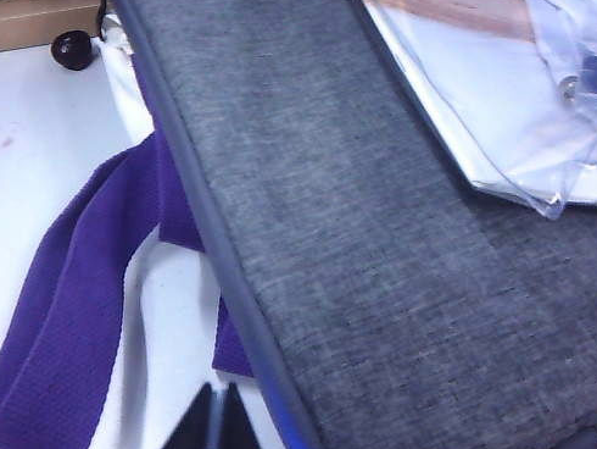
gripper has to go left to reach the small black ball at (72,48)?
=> Yep
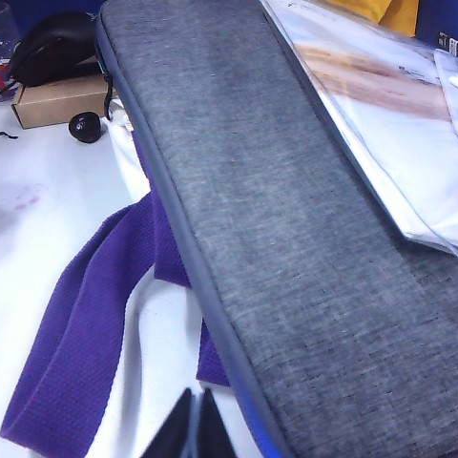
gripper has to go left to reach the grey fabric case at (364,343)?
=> Nope
